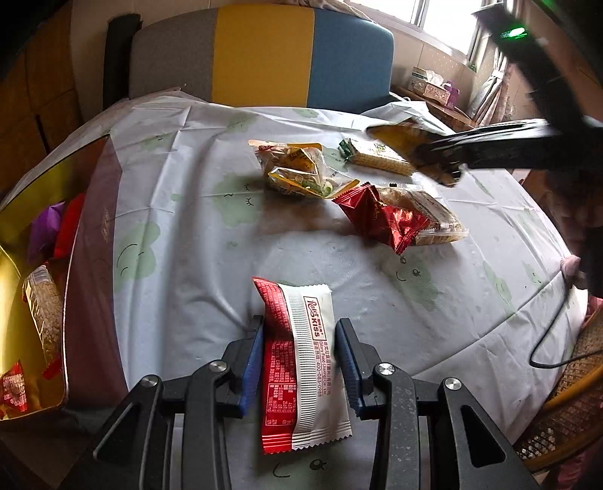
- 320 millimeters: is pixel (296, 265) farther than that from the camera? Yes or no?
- No.
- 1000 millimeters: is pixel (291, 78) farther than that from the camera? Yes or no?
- No.
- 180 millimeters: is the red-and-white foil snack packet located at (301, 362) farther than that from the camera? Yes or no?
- No.
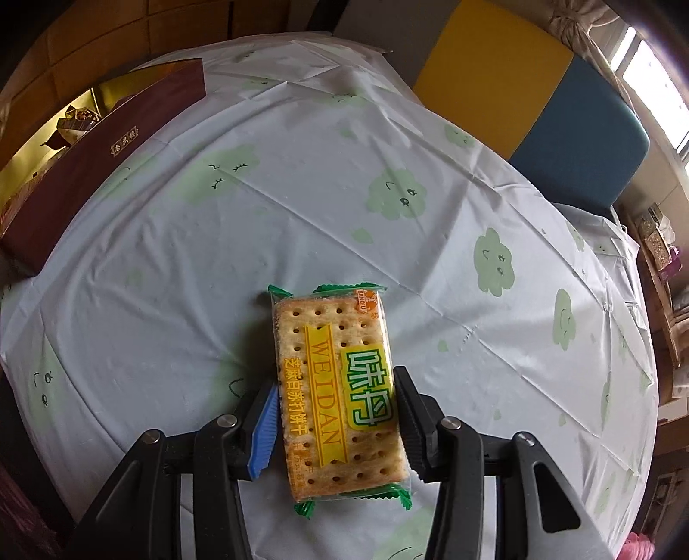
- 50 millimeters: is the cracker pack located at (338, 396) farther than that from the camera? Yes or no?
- Yes.
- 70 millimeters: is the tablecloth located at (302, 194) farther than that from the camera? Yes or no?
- Yes.
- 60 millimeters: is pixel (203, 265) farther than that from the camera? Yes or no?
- Yes.
